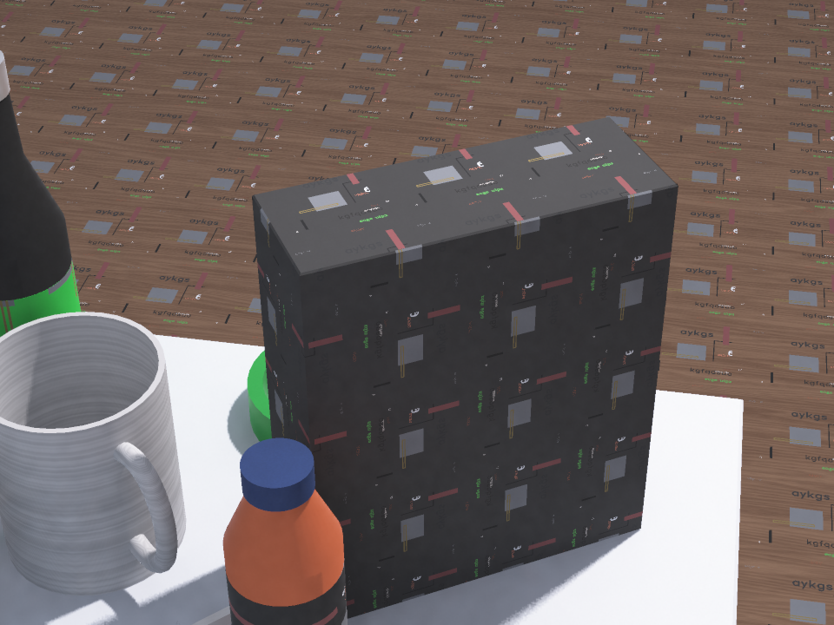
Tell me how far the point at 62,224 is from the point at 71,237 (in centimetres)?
177.1

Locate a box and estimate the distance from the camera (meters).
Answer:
(470,351), 0.693 meters

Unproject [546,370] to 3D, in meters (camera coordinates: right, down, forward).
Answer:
(0.059, 0.026, 0.718)

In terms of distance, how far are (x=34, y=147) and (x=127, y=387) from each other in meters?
2.02

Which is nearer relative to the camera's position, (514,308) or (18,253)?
(514,308)

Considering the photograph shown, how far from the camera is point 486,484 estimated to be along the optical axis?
74.6 centimetres

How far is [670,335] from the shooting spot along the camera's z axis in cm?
230.4

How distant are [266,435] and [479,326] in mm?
208

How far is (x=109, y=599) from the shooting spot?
775mm

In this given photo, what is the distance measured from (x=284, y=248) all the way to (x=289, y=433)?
110 mm

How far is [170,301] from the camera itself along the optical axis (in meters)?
2.38

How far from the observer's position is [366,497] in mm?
720

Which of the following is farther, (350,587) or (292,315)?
(350,587)

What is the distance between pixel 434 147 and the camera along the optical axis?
2727mm

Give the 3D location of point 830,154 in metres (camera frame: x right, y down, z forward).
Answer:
(0.702, -0.269, 2.700)

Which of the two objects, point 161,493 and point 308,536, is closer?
point 308,536

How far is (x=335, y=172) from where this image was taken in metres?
2.66

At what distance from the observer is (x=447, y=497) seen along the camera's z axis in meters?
0.74
